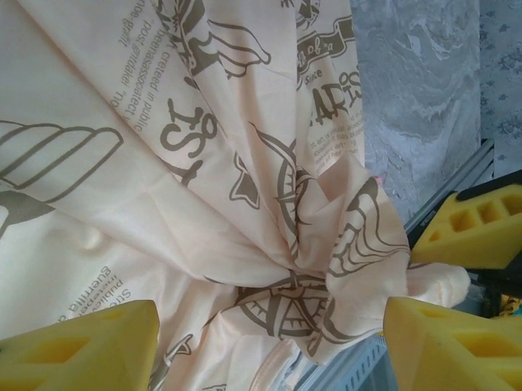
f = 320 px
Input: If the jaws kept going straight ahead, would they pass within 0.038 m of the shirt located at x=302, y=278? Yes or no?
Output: No
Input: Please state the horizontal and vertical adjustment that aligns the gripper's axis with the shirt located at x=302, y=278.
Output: 2.0 cm right / 5.6 cm down
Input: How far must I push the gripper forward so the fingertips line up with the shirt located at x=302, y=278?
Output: 8.3 cm
